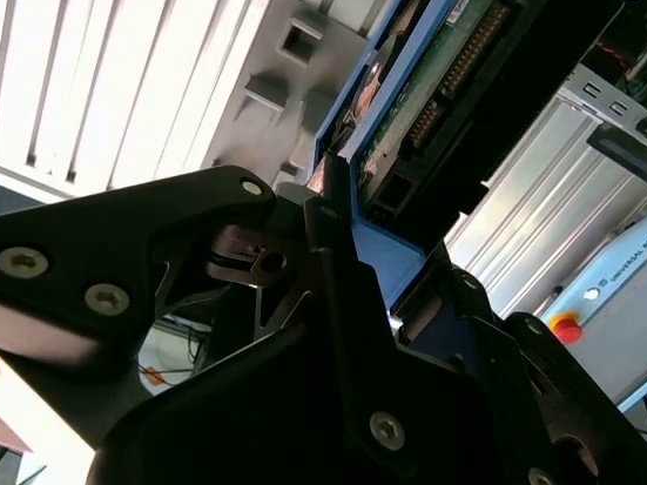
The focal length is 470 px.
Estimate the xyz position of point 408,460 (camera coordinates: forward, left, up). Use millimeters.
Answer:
(64, -12, -30)

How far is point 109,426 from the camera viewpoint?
66mm

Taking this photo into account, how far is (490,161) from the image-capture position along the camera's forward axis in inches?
4.86

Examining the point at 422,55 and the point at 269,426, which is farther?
the point at 422,55

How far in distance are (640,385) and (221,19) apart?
0.68m

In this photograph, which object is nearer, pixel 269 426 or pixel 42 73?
pixel 269 426

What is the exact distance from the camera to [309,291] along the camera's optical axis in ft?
0.31

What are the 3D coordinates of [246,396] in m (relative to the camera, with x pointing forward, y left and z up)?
(0.069, 0.011, -0.023)

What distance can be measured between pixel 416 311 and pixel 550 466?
2.40 inches

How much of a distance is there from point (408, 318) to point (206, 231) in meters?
0.06

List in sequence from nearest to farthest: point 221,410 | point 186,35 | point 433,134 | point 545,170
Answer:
point 221,410 → point 433,134 → point 186,35 → point 545,170

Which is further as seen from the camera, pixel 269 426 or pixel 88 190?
pixel 88 190

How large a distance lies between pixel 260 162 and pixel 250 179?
363 millimetres

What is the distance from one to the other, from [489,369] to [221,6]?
407 millimetres

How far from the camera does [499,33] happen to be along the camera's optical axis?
11.0cm

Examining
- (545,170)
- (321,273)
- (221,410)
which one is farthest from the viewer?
(545,170)

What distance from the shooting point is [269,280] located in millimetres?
111

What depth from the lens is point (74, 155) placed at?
0.48 metres

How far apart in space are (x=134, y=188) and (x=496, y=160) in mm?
90

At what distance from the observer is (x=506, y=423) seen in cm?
7.7

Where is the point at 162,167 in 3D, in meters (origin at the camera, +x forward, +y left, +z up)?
(0.482, 0.165, 0.077)

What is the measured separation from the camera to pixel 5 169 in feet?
1.59

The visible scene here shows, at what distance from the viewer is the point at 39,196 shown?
1.642 ft
